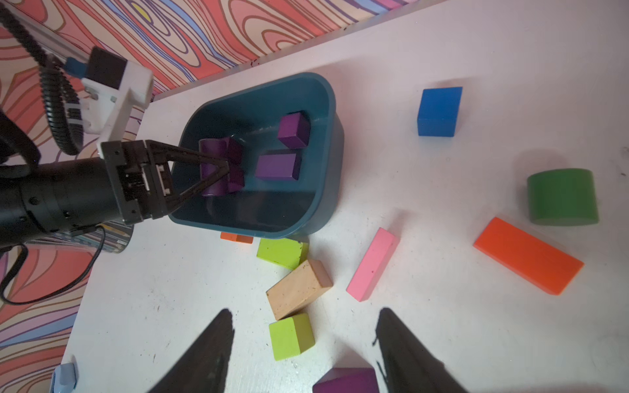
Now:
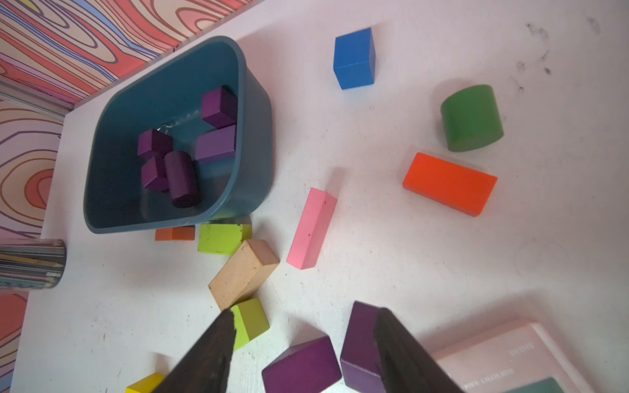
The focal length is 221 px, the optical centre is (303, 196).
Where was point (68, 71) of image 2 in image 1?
[158, 69]
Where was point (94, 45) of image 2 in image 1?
[185, 51]
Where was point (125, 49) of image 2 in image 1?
[209, 57]
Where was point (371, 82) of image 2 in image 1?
[452, 134]
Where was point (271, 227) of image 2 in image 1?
[328, 251]
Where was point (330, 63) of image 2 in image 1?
[411, 110]
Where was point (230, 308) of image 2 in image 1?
[284, 319]
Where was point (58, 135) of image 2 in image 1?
[139, 120]
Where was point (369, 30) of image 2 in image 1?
[459, 90]
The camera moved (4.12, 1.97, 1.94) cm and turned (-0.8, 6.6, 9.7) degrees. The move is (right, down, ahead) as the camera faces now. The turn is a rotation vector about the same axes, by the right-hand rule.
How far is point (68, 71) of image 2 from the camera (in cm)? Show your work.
Match in image 1: (158, 69)
Lens distortion: small, but non-square pixels can throw off triangulation
Depth ≈ 45.8 cm
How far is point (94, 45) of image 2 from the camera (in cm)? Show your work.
Match in image 1: (185, 51)
Lens distortion: small, but non-square pixels can throw off triangulation
Depth ≈ 40.0 cm
